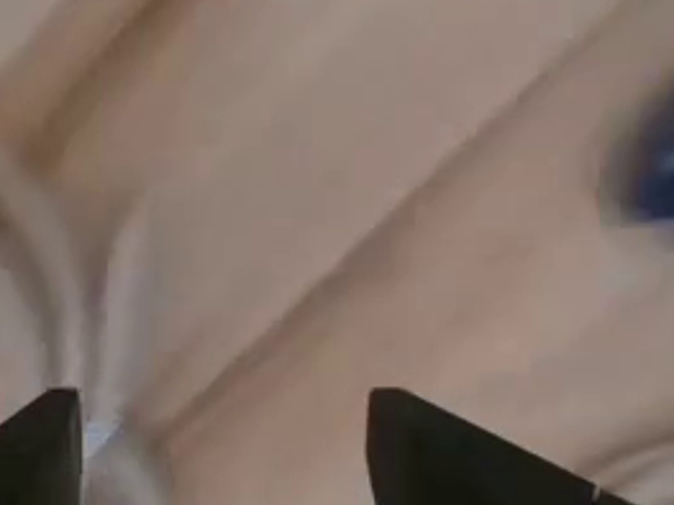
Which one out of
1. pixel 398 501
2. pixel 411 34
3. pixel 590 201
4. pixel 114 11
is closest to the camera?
pixel 398 501

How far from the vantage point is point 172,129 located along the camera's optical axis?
19.5cm

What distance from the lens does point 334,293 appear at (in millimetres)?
220

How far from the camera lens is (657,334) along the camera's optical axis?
0.824 ft

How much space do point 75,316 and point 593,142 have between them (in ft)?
0.451

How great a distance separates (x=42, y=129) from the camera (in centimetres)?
18.6

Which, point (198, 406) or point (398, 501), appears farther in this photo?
point (198, 406)

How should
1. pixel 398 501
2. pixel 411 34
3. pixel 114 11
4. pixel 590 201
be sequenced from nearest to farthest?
1. pixel 398 501
2. pixel 114 11
3. pixel 411 34
4. pixel 590 201

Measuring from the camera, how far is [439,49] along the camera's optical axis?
0.209 meters

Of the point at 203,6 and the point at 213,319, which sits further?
the point at 213,319

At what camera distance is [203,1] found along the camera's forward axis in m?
0.189

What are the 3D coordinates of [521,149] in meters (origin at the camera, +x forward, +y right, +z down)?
(0.223, 0.044, -0.025)

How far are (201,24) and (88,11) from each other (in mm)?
26

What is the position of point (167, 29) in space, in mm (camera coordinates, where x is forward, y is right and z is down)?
(189, -39, -51)

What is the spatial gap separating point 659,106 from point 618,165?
0.017 m

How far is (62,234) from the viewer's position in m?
0.194

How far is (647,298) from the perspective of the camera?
0.810ft

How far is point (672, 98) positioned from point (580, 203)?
33 mm

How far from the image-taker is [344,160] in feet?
0.689

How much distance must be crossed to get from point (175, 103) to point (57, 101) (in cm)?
2.8

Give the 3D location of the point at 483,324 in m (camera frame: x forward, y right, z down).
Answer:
(0.235, 0.037, 0.019)

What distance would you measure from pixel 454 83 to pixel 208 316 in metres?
0.083

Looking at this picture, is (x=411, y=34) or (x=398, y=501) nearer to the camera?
(x=398, y=501)
